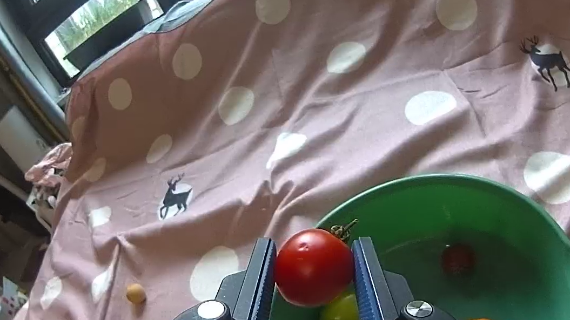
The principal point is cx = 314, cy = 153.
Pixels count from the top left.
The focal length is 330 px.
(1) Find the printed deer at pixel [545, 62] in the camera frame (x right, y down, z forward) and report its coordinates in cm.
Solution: 31.2, -13.4, 35.9
